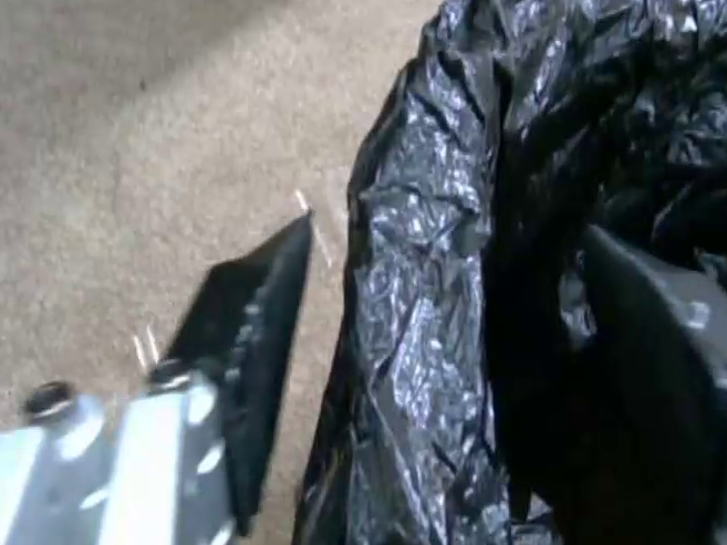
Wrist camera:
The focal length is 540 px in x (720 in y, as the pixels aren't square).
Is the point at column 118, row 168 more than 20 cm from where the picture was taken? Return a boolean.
true
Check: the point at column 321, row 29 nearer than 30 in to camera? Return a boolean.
true
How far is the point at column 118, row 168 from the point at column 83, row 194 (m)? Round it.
0.03
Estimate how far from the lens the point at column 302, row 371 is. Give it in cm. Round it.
39
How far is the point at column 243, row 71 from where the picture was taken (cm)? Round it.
48
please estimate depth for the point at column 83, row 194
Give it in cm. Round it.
40
